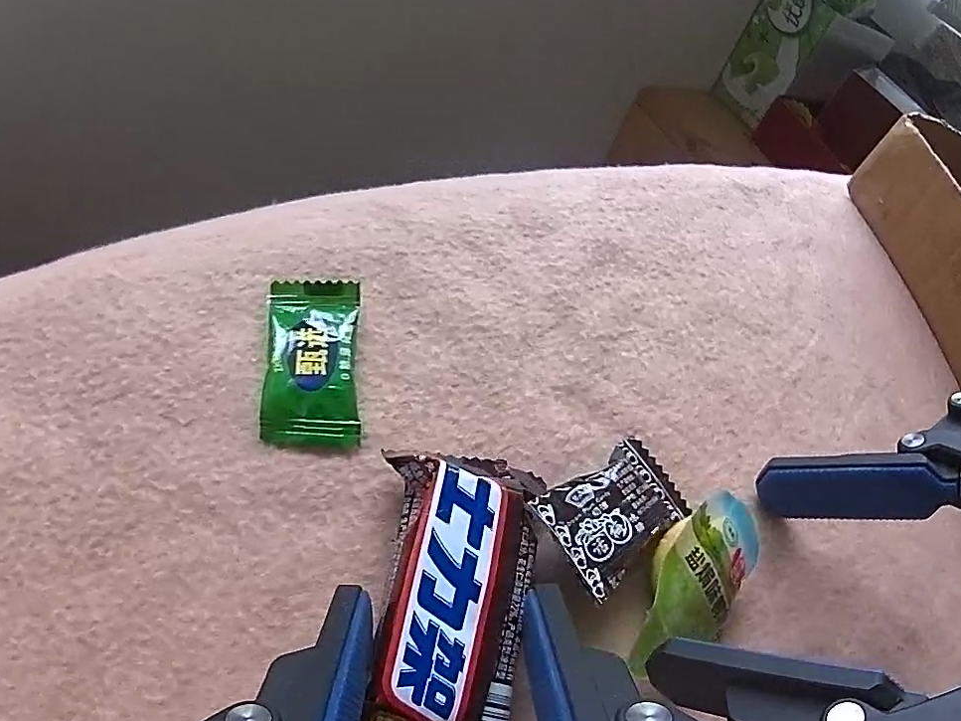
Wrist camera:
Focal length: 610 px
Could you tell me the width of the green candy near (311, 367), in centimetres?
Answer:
About 2.2 centimetres
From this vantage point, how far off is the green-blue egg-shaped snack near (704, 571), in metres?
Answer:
About 0.130 metres
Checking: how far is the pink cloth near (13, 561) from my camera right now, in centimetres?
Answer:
About 11.9 centimetres
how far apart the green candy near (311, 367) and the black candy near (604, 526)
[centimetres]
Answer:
About 8.0 centimetres
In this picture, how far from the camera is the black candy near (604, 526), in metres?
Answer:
About 0.136 metres
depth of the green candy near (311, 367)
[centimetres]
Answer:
About 14.8 centimetres
